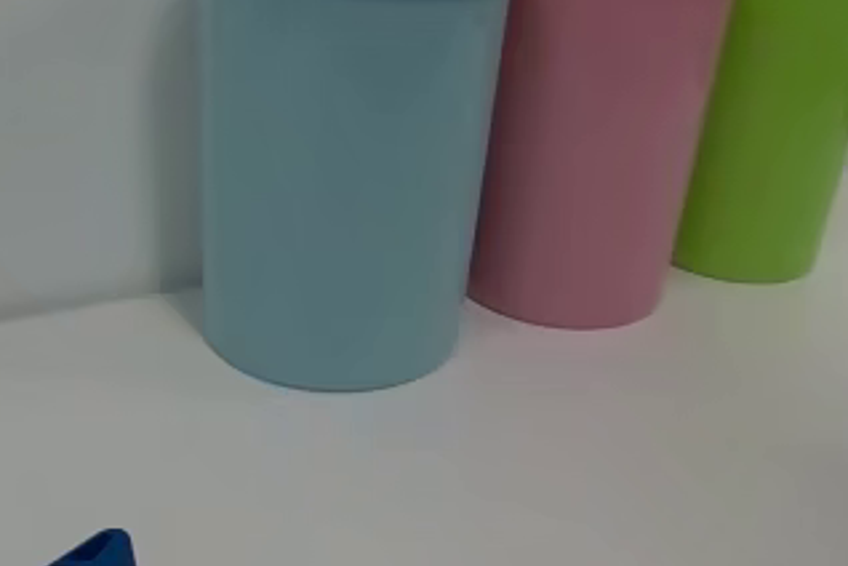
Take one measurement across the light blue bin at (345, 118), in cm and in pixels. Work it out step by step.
Real span ≈ 14.3 cm
Opposite edges: (204, 137), (481, 177)
Span in pixels = √((481 − 204)² + (177 − 137)²) = 280 px
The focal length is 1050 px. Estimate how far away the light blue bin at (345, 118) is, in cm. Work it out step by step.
Distance = focal length × real span ÷ span in pixels = 1050 × 14.3 ÷ 280 = 53.6 cm
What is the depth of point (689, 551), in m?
0.488
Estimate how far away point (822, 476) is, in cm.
55.6
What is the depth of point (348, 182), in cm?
51.1
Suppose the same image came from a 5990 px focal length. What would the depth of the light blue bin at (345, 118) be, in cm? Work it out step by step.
Distance = focal length × real span ÷ span in pixels = 5990 × 14.3 ÷ 280 = 305.9 cm
